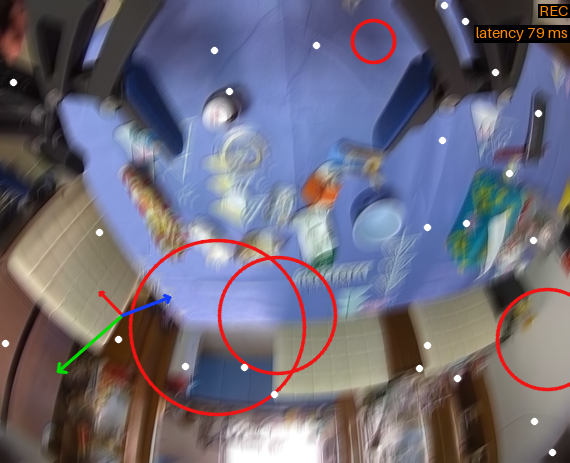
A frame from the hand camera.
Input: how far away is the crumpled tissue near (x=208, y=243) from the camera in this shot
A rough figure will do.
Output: 400 mm
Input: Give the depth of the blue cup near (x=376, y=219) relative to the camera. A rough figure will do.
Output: 406 mm
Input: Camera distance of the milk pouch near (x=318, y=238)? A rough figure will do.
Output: 406 mm
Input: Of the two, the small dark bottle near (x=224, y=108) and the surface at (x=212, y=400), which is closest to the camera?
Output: the small dark bottle near (x=224, y=108)
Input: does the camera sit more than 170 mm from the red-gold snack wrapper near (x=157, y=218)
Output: yep
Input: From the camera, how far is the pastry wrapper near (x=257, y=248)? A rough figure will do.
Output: 405 mm
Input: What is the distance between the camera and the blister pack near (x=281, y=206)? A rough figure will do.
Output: 391 mm
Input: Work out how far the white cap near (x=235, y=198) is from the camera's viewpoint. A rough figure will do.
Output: 380 mm
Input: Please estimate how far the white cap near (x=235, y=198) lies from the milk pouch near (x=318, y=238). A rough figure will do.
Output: 157 mm
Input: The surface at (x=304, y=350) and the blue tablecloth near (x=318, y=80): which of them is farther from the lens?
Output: the surface at (x=304, y=350)
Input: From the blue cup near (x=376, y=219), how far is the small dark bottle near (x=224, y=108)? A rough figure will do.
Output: 316 mm
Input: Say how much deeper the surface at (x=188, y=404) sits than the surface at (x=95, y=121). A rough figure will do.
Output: 2281 mm
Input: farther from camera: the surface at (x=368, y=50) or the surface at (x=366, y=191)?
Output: the surface at (x=366, y=191)
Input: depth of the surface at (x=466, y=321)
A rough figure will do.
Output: 691 mm
